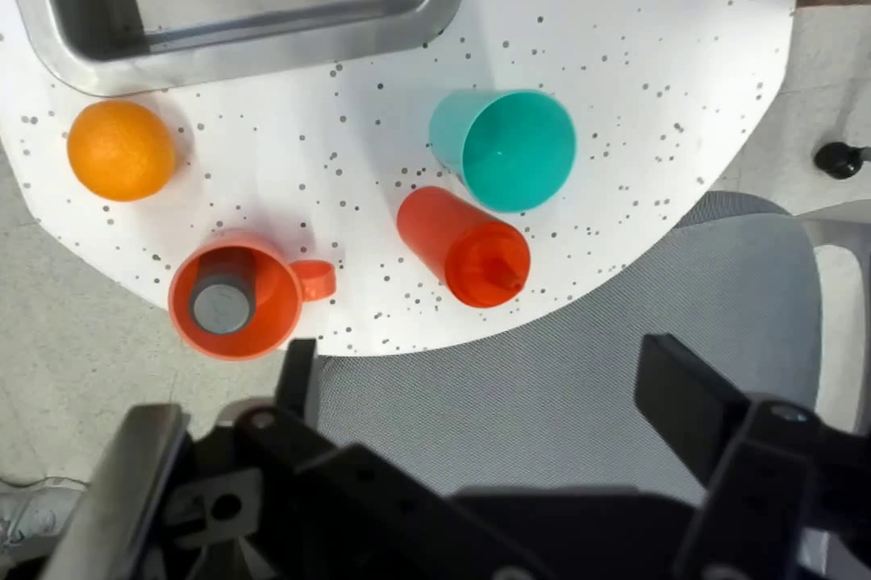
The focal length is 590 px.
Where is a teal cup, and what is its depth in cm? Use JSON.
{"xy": [504, 142], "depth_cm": 25.7}
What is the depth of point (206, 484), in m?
0.109
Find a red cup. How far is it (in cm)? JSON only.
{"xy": [472, 248], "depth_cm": 22.2}
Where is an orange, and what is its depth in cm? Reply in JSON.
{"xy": [120, 143], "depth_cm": 23.1}
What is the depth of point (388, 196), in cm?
29.2
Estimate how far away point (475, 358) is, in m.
0.458
